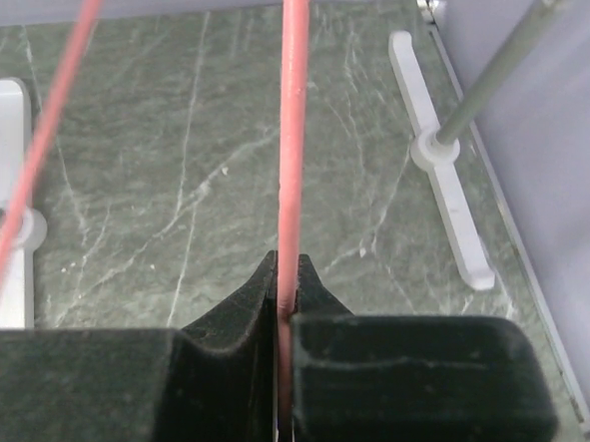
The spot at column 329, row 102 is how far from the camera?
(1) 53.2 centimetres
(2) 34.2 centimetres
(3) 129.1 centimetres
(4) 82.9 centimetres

1

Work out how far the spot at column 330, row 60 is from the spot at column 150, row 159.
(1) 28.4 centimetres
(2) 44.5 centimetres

1

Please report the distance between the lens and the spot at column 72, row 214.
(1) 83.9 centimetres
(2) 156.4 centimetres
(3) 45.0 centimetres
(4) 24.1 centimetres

3

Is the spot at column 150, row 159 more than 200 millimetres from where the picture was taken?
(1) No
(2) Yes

2

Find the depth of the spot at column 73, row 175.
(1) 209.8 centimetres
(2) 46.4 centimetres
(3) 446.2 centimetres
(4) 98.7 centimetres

2

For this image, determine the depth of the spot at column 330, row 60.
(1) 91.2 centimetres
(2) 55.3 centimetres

2

